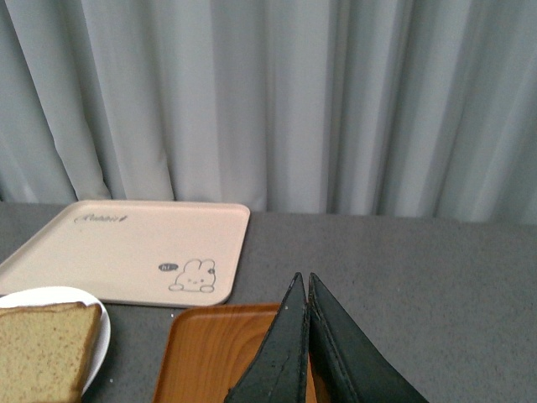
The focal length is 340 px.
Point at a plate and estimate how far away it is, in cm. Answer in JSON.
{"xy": [44, 295], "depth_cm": 44.0}
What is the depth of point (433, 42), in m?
0.528
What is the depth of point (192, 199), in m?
0.677
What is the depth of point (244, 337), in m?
0.417
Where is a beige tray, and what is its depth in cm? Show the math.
Pixel: (164, 253)
Opposite edges: (20, 248), (238, 256)
Span in the image = sqrt((238 - 20)**2 + (256 - 248)**2) = 218 px
Actual span ~ 37.2 cm
Distance from the camera = focal length * actual span / span in the image = 340 * 37.2 / 218 = 58.0 cm
